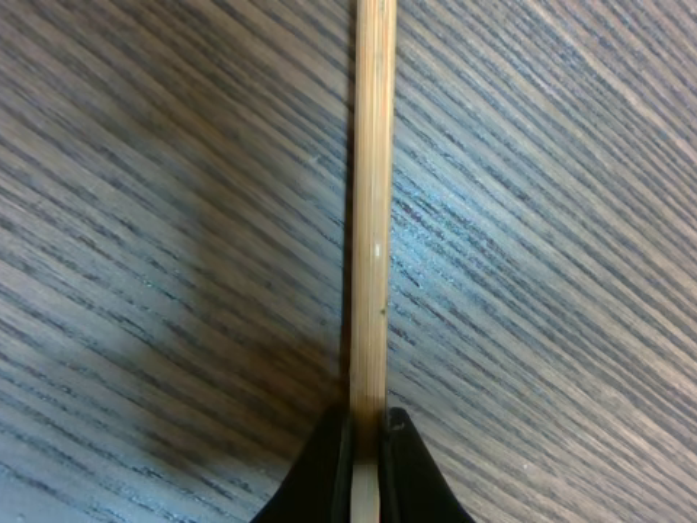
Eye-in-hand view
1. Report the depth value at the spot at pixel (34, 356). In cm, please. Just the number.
8.7
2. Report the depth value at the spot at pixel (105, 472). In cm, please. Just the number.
9.3
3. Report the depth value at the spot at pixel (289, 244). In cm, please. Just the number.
9.3
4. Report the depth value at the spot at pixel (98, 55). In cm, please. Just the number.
8.3
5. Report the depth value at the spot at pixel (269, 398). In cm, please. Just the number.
9.6
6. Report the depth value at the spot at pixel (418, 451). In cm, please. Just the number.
7.3
